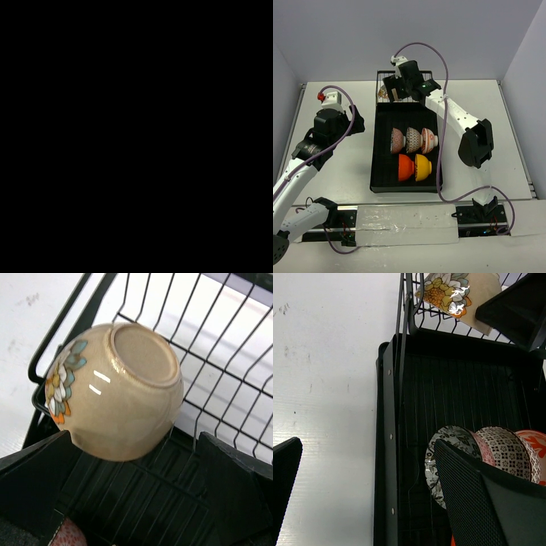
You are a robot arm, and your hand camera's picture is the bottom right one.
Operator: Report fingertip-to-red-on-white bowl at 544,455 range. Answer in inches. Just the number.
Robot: 14.1
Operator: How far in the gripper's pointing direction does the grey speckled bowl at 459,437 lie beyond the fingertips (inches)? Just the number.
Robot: 4.4
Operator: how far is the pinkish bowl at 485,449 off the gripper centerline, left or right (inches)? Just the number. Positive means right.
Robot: 5.4
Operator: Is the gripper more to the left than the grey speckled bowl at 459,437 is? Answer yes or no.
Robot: Yes
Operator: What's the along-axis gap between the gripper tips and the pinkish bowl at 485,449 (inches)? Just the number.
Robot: 2.5
